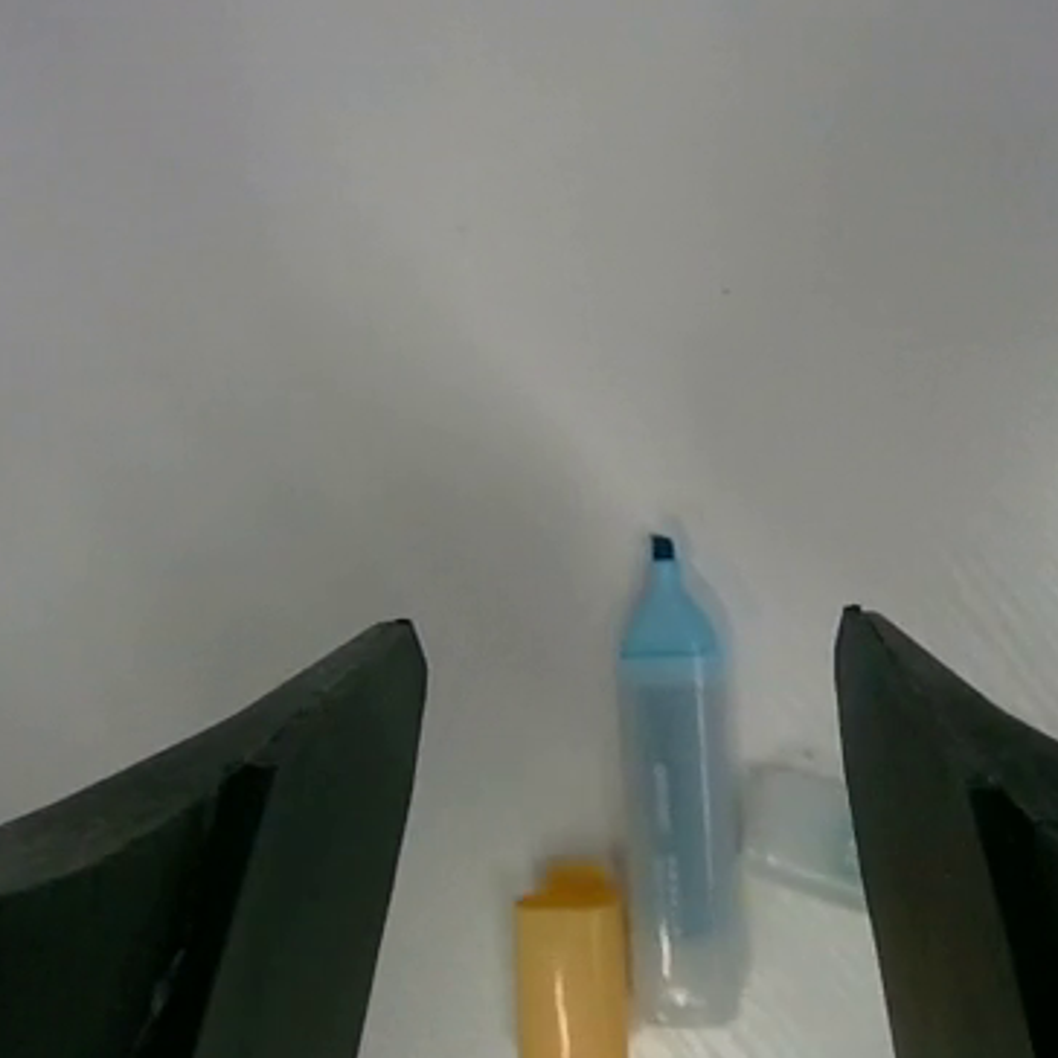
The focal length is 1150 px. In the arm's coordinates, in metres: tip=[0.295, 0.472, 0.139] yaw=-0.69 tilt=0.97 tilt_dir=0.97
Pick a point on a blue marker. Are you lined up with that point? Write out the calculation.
Blue marker: pixel (672, 664)
Where the gripper would land if lowered straight down: (710, 620)
Offset right in the image ≈ -0.008 m
Offset up in the image ≈ -0.009 m
Image right, in the arm's axes = (cos(yaw), sin(yaw)) = (cos(-0.69), sin(-0.69)) = (0.771, -0.637)
Image up, in the arm's axes = (-sin(yaw), cos(yaw)) = (0.637, 0.771)
Move = offset right × image right + offset up × image up = -0.008 × (0.771, -0.637) + (-0.009) × (0.637, 0.771) = (-0.012, -0.002) m
Goal = tip + move = (0.295, 0.472) + (-0.012, -0.002) = (0.283, 0.470) m
Length of the move = √((-0.012)² + (-0.002)²) = 0.012 m
Lined up (within 0.02 m)? 0.012 < 0.02, so yes
